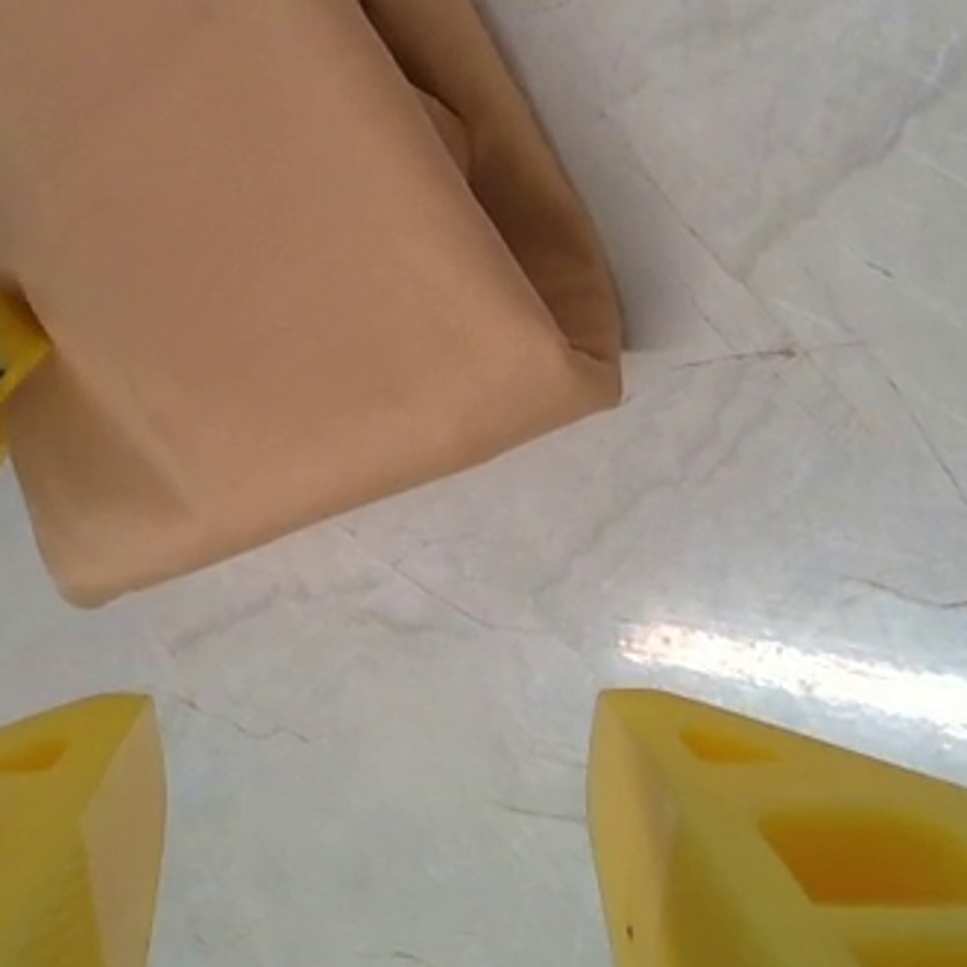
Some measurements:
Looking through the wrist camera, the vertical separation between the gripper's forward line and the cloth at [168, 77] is 9 millimetres up.
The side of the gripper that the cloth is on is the left.
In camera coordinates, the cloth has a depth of 251 millimetres.
